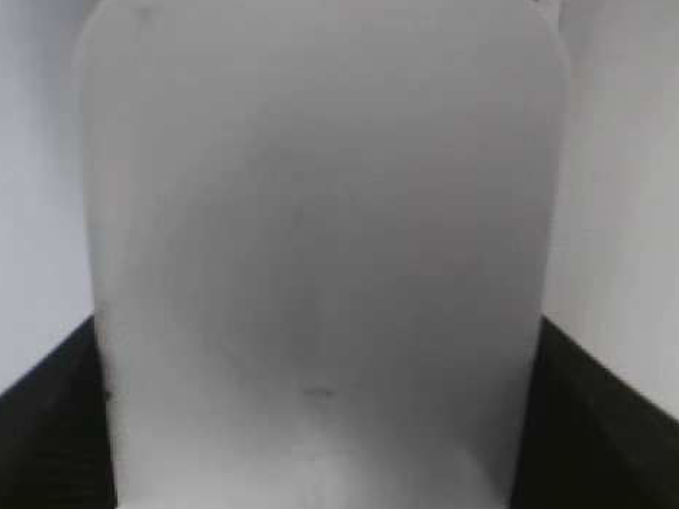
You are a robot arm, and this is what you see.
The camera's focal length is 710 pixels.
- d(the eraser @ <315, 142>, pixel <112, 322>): 3.8 cm.
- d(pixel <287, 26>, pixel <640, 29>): 9.0 cm.
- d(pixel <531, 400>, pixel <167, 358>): 5.0 cm.
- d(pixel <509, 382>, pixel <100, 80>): 6.8 cm.
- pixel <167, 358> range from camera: 10.0 cm.
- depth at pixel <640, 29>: 14.2 cm.
